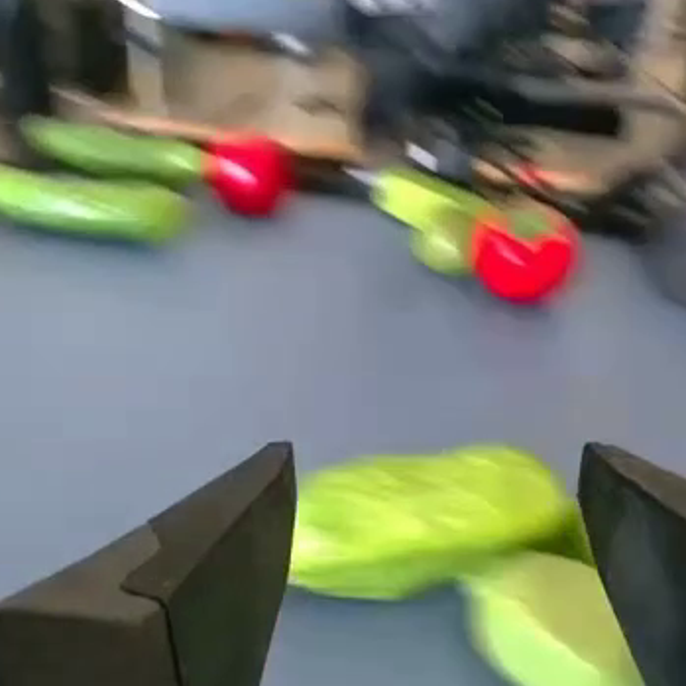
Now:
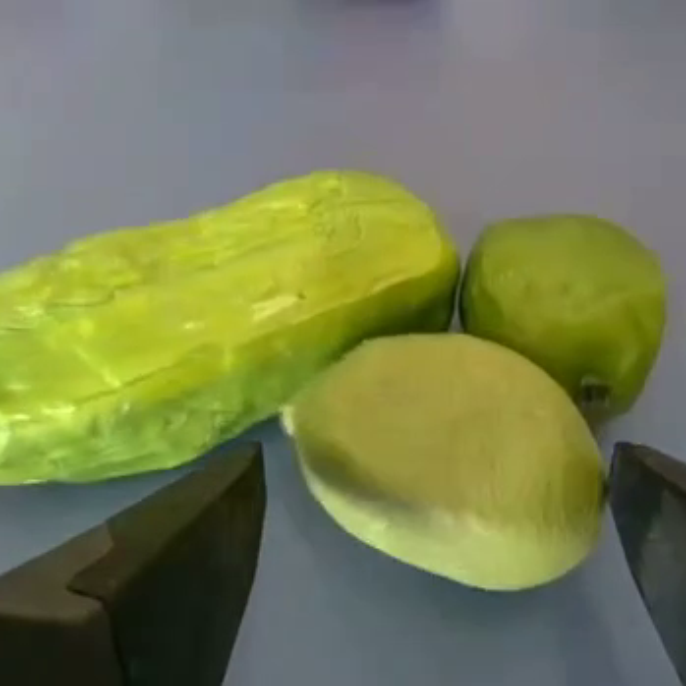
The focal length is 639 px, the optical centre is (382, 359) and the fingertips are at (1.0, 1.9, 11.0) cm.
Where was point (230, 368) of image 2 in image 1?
[444, 548]
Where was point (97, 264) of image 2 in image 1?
[382, 477]
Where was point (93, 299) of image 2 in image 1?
[381, 496]
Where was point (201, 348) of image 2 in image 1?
[432, 534]
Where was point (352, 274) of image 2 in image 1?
[515, 508]
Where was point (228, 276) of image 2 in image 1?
[451, 497]
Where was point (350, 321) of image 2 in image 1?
[510, 535]
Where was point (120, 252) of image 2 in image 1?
[394, 473]
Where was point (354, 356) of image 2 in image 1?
[527, 560]
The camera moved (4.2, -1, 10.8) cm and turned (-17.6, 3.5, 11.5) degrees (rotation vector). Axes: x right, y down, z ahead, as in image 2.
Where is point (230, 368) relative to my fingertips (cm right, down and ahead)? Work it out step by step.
Same point in image 1: (444, 548)
Lens distortion: small
Corrected for the turn = (444, 548) rotated by (17.6, -3.5, -11.5) degrees = (419, 336)
Parallax in x = 419 - 230 = 189 px
Pixels from centre = 419 - 382 = 37 px
Depth = (focal length · move right - pixels from centre · move ahead) / parallax = (639 · 4.2 - 37 · 10.8) / 189 = (2683.8 - 399.6) / 189 = 2284.2 / 189 = 12.1 cm
Right of the camera = (x - centre x) · depth / focal length = (230 - 382) · 12.1 / 639 = -2.9 cm
Down from the camera = (y - centre y) · depth / focal length = (368 - 359) · 12.1 / 639 = 0.2 cm
From the fingertips = (right, down, depth) - fingertips = (-2.9, 0.2, 12.1) - (1.0, 1.9, 11.0) = (-3.9, -1.7, 1.1) cm
Would closing now pinch that exact spot? no
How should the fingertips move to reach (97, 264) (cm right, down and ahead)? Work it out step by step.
Same point in image 1: (382, 477)
Lens distortion: small
Corrected for the turn = (382, 477) rotated by (17.6, -3.5, -11.5) degrees = (347, 282)
Parallax in x = 347 - 97 = 250 px
Pixels from centre = 347 - 382 = -35 px
Depth = (focal length · move right - pixels from centre · move ahead) / parallax = (639 · 4.2 - (-35) · 10.8) / 250 = (2683.8 - (-378)) / 250 = 3061.8 / 250 = 12.2 cm
Right of the camera = (x - centre x) · depth / focal length = (97 - 382) · 12.2 / 639 = -5.4 cm
Down from the camera = (y - centre y) · depth / focal length = (264 - 359) · 12.2 / 639 = -1.8 cm
From the fingertips = (right, down, depth) - fingertips = (-5.4, -1.8, 12.2) - (1.0, 1.9, 11.0) = (-6.4, -3.7, 1.2) cm
Would closing now pinch that exact spot? no
